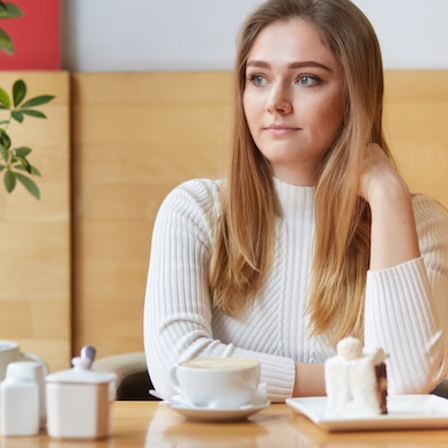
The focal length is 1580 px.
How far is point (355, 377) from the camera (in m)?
1.83
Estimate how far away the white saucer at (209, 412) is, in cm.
184.9
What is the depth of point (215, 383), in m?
1.86
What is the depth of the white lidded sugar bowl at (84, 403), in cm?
176.1
